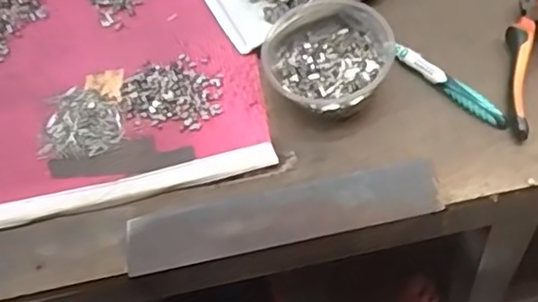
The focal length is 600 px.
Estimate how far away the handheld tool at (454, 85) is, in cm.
51.8
